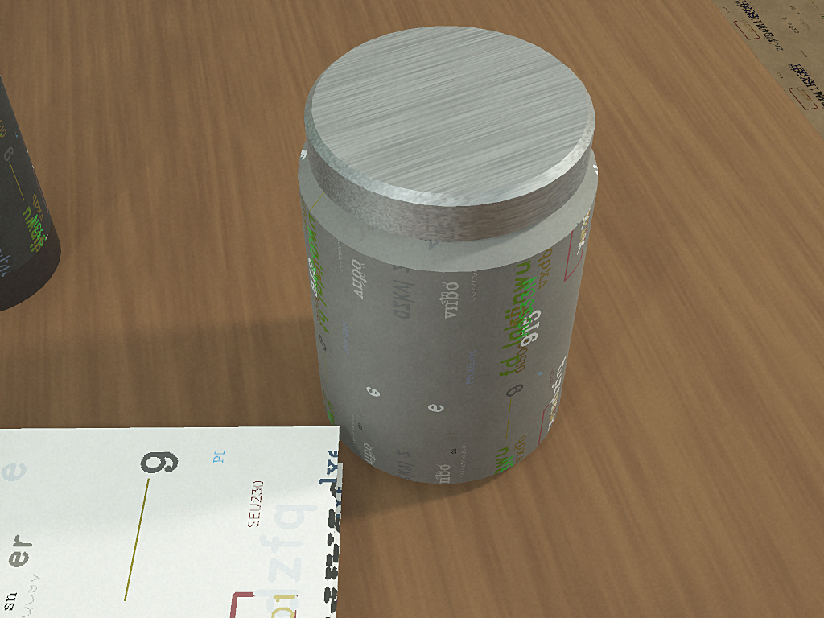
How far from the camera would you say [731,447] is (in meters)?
0.32

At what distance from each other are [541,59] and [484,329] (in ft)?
0.23

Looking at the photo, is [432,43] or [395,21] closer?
[432,43]

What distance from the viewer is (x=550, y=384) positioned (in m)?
0.30

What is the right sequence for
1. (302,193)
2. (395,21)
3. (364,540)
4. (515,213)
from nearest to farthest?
(515,213)
(302,193)
(364,540)
(395,21)

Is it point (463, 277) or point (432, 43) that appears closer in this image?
point (463, 277)

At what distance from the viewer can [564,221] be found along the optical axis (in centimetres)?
24.8

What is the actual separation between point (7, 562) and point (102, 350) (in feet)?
0.31

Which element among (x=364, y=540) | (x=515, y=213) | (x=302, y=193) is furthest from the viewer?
(x=364, y=540)

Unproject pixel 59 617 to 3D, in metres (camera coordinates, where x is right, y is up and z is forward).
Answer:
(-0.092, -0.080, 0.264)

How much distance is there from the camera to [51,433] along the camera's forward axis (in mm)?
303

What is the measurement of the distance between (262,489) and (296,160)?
0.566 feet

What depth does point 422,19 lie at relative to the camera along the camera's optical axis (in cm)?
49.1

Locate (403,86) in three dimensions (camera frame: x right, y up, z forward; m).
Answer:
(-0.002, 0.056, 0.256)

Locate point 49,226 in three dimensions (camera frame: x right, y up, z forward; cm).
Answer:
(-13.2, 3.0, 37.1)

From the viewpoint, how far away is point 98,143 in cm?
42.8

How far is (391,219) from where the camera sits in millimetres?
235

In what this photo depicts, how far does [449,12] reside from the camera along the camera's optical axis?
495 millimetres

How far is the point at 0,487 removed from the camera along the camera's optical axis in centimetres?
29.1

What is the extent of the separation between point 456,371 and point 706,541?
98 millimetres

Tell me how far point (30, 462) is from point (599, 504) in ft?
0.56

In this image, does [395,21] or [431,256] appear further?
[395,21]

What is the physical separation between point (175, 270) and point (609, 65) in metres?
0.22
